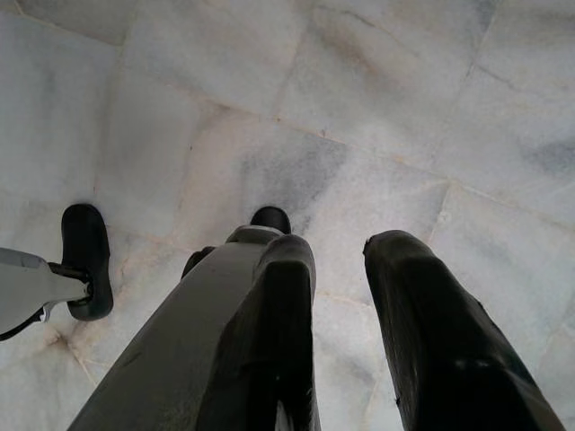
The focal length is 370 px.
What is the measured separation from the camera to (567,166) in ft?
2.02

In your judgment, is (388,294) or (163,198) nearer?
(388,294)

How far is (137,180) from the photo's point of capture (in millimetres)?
621

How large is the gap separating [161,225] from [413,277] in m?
0.61

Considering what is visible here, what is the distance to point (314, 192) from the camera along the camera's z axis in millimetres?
619

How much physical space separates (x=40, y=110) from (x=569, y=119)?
2.994 ft

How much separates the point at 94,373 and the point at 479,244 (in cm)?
72.6

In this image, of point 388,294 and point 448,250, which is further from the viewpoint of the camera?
point 448,250

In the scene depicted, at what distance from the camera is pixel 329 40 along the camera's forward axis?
60.8 centimetres

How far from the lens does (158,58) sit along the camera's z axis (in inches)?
24.04

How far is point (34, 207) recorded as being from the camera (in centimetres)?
62.9

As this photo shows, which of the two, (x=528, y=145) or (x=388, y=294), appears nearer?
(x=388, y=294)

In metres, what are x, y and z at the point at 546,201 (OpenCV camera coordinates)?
(0.450, -0.016, 0.620)

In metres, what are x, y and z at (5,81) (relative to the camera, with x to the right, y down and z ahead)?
(-0.479, -0.221, 0.613)

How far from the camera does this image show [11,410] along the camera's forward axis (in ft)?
2.17

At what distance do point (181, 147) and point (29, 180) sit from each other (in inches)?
10.80

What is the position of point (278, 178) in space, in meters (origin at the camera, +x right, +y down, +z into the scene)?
(-0.014, -0.056, 0.617)

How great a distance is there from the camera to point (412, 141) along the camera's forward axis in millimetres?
610

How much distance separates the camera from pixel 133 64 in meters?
0.61

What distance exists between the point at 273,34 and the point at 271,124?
0.497ft

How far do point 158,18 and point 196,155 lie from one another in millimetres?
238
